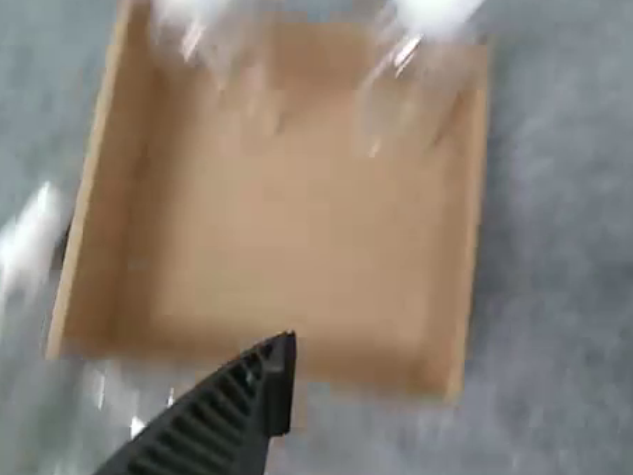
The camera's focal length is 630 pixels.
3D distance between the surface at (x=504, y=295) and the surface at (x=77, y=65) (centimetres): 26.2
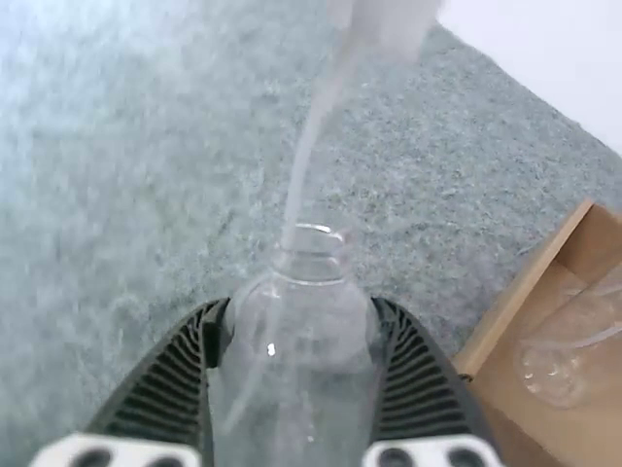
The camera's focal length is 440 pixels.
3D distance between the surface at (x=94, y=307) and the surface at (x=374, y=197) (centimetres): 18.3
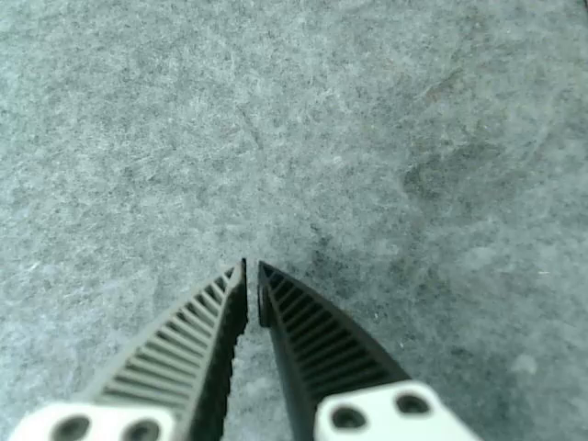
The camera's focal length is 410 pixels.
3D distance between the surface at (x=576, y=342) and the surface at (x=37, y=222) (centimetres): 22.1
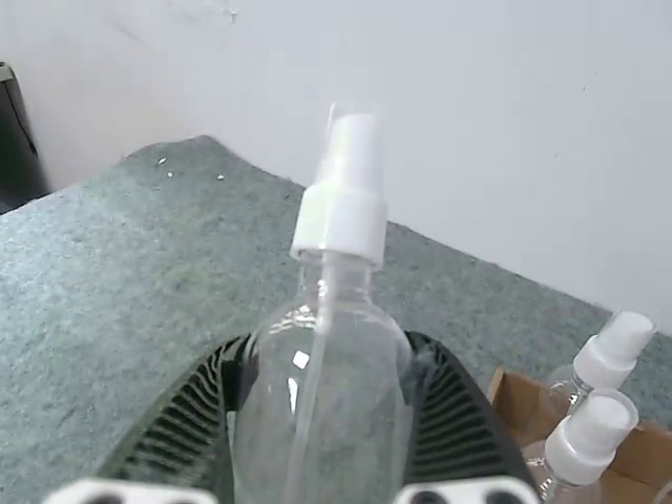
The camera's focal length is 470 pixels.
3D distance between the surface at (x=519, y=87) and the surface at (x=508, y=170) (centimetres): 7.6
